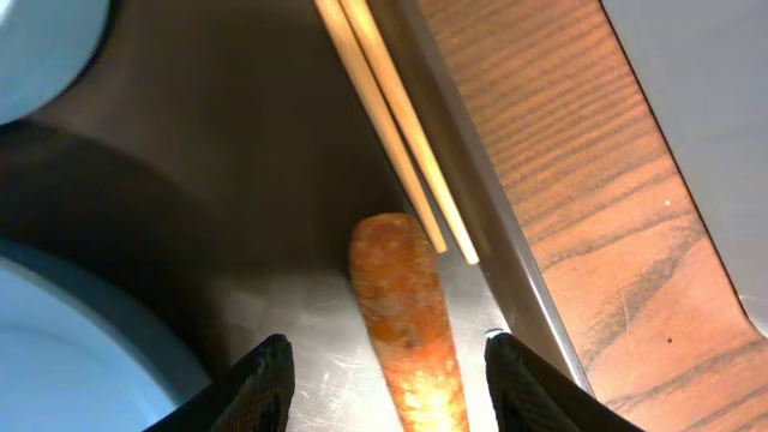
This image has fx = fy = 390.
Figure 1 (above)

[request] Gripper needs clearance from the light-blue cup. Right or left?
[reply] right
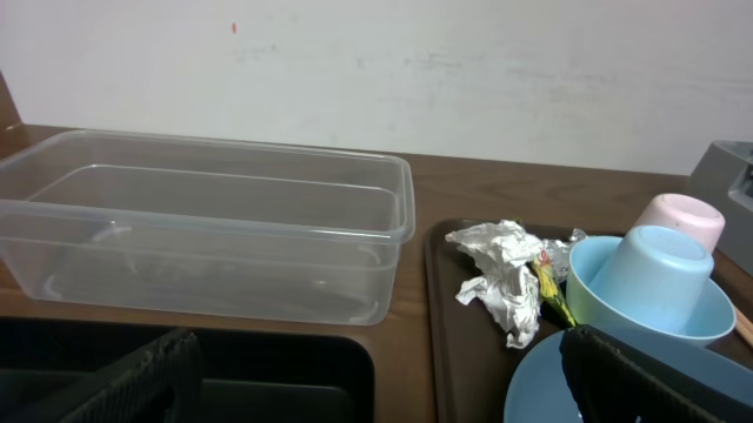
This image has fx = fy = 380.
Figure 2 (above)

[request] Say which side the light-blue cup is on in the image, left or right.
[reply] right
